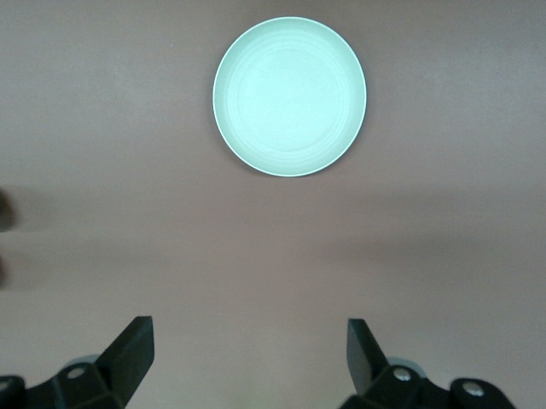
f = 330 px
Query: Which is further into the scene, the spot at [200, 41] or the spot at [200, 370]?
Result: spot at [200, 370]
